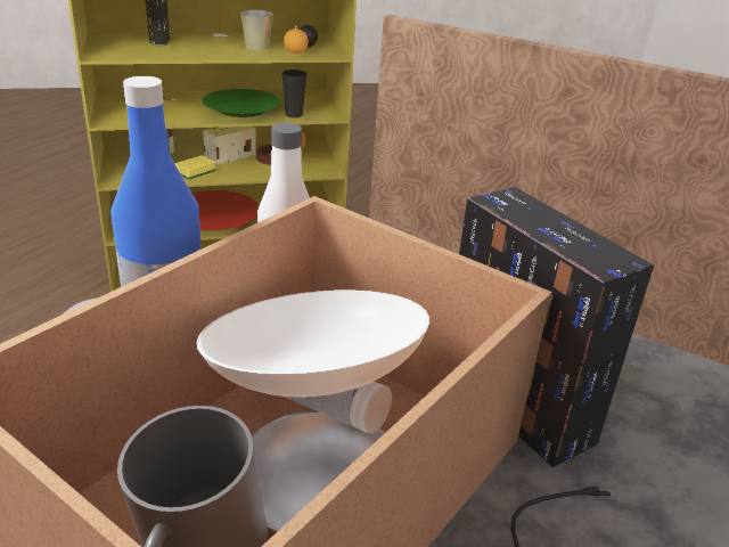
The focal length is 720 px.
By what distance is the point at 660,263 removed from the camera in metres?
0.995

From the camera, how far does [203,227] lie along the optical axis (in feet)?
6.620

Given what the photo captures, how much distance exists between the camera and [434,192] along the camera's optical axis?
113.0 centimetres

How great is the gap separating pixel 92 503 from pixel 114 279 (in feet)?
5.181

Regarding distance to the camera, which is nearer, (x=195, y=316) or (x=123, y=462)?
(x=123, y=462)

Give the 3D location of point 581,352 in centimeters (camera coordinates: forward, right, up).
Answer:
(59.2, 17.9, -6.5)

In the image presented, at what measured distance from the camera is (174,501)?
556 millimetres

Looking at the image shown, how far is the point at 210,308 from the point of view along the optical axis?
64.6 centimetres

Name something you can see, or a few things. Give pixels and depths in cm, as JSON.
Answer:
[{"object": "bowl", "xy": [313, 341], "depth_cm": 65.9}, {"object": "box", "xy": [574, 317], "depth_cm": 58.9}]

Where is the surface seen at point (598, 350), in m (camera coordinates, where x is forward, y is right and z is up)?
(0.600, 0.195, -0.064)

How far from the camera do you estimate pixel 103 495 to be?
23.54 inches

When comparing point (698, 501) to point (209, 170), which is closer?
point (698, 501)

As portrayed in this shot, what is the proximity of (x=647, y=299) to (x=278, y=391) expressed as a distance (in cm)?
68.6

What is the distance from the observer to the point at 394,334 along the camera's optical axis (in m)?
0.631

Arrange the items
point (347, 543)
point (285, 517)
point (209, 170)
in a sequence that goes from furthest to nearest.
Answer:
1. point (209, 170)
2. point (285, 517)
3. point (347, 543)

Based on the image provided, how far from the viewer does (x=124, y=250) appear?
63.3 centimetres

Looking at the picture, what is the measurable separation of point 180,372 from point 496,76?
614mm

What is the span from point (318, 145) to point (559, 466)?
5.464 ft
